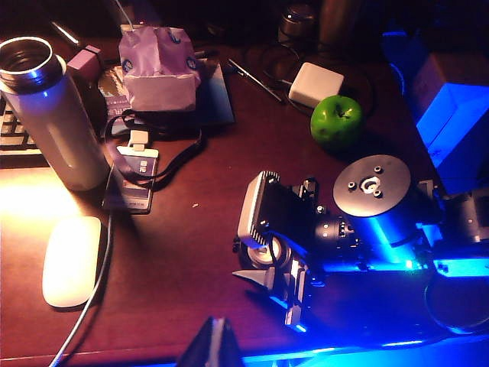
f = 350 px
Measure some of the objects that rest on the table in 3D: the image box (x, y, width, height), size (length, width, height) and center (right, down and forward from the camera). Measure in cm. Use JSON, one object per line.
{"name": "white computer mouse", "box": [42, 216, 60, 91], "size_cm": [10.9, 5.8, 1.6], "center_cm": [-20.7, 9.2, 42.6]}
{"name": "ID badge with lanyard", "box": [102, 110, 101, 104], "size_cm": [15.4, 14.9, 1.6], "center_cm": [-15.6, -3.0, 50.8]}
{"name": "green apple", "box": [310, 95, 53, 56], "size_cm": [7.0, 6.3, 7.1], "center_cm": [13.5, -8.4, 53.3]}

